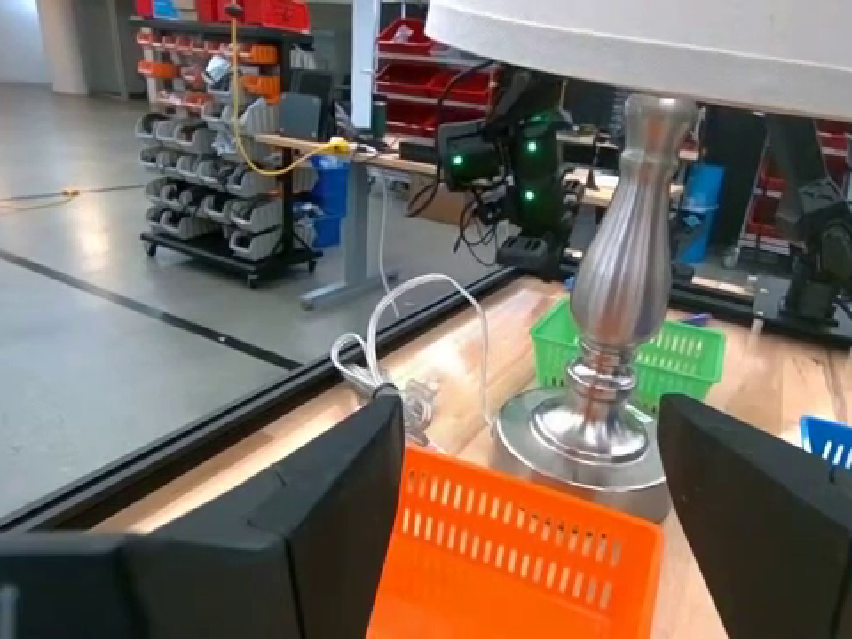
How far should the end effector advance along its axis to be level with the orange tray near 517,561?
Approx. 5.5 inches.

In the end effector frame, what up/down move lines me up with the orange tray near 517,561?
Down 6.3 inches.

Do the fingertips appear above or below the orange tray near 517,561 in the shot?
Above.

